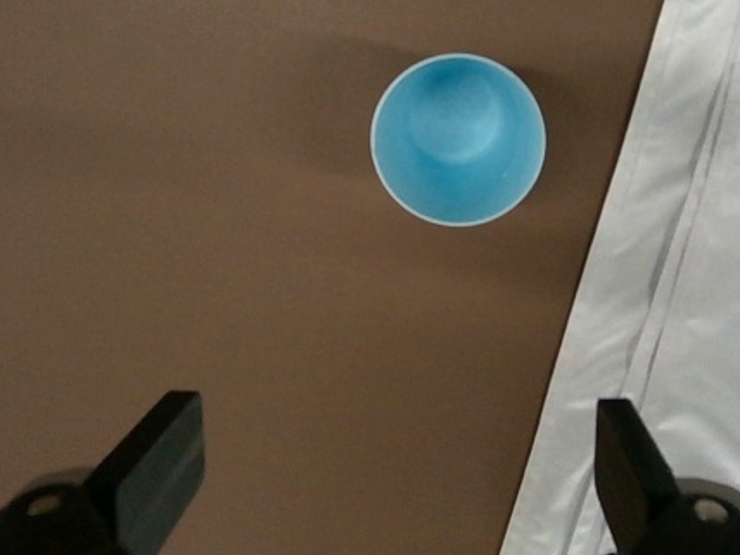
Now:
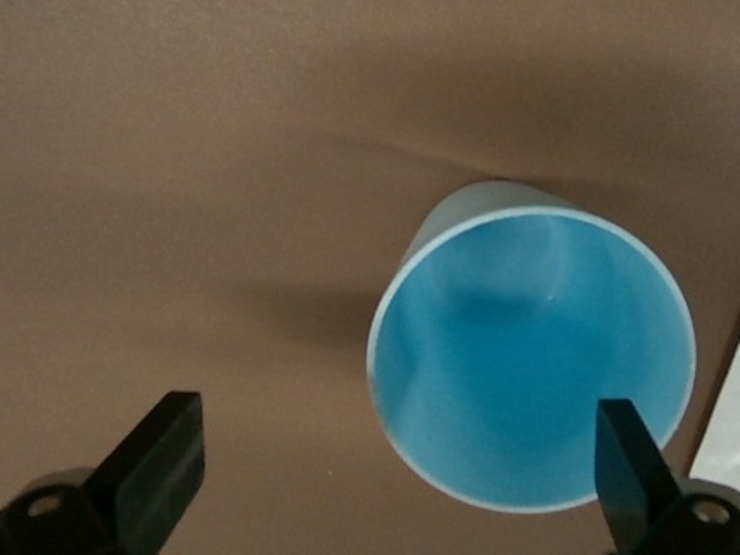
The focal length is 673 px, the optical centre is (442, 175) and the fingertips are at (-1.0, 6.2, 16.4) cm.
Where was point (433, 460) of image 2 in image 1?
[418, 205]
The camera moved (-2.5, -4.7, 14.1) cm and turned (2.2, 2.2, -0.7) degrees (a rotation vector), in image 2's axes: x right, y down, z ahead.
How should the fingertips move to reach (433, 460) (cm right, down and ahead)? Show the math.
In image 1: (418, 205)
Lens distortion: small
Without the rotation = (418, 205) rotated by (-2.2, -2.2, 0.7) degrees = (391, 231)
Disparity in y = 231 − 460 = -229 px
Pixels from centre = 231 − 175 = 56 px
Depth = (focal length × move down − pixels from centre × move ahead) / disparity = (673 × (-4.7) − 56 × 14.1) / (-229) = (-3163.1 − 789.6) / (-229) = -3952.7 / (-229) = 17.3 cm
Right of the camera = (x − centre x) × depth / focal length = (433 − 442) × 17.3 / 673 = -0.2 cm
Down from the camera = (y − centre y) × depth / focal length = (460 − 175) × 17.3 / 673 = 7.3 cm
Offset = (right, down, depth) − fingertips = (-0.2, 7.3, 17.3) − (-1.0, 6.2, 16.4) = (0.8, 1.1, 0.9) cm
Between the fingers? maybe
